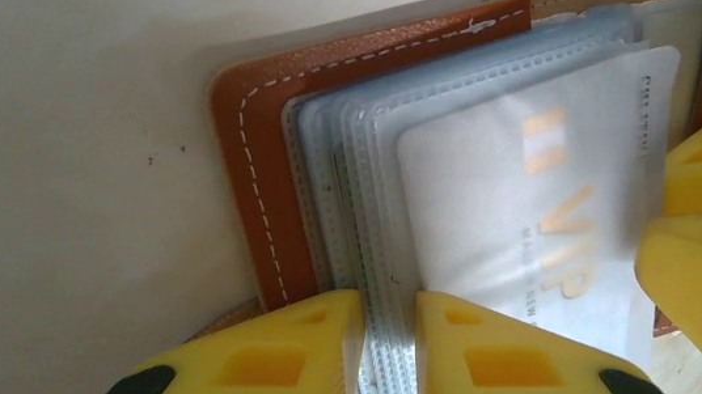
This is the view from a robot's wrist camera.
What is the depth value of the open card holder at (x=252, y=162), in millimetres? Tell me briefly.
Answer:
76 millimetres from the camera.
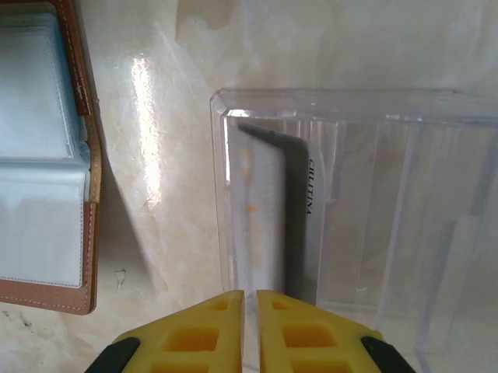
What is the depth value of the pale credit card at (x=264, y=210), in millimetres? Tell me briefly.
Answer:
103 millimetres from the camera.
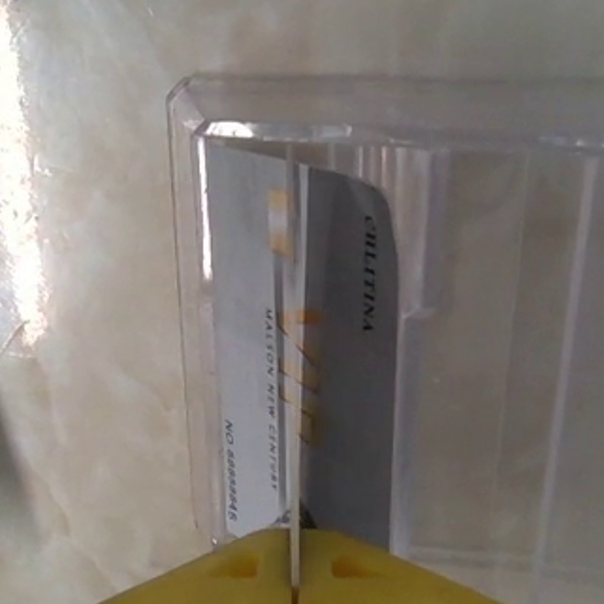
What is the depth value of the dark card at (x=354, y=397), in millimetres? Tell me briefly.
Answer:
112 millimetres from the camera.
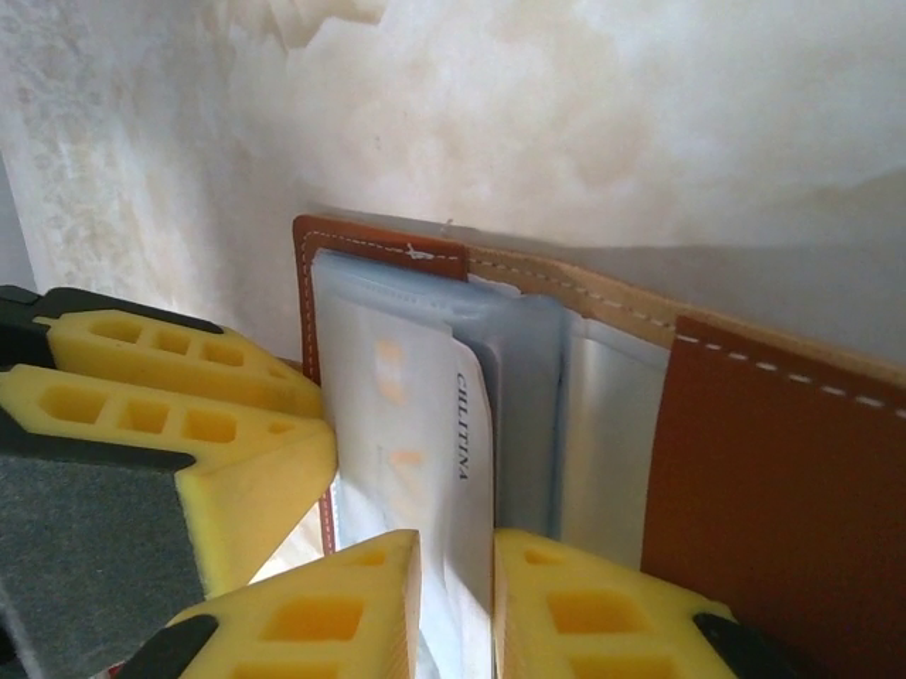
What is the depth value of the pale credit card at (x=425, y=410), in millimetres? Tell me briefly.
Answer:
94 millimetres from the camera.
